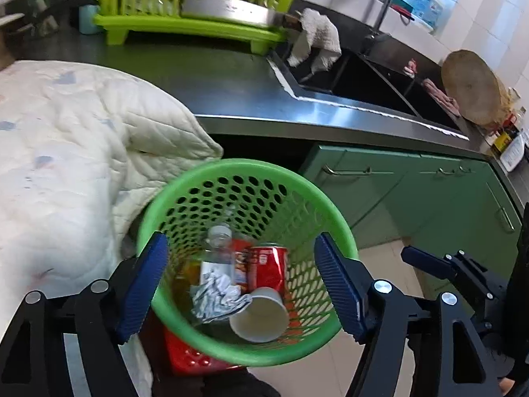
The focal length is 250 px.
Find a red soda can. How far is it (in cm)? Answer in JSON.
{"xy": [270, 268], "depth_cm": 37.7}
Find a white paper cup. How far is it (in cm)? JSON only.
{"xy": [260, 319], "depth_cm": 28.2}
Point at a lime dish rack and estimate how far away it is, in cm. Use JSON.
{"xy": [175, 29], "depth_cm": 40.7}
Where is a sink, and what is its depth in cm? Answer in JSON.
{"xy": [357, 79], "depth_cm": 58.1}
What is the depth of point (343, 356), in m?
0.73
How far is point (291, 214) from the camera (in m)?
0.39
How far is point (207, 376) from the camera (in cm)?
35.6
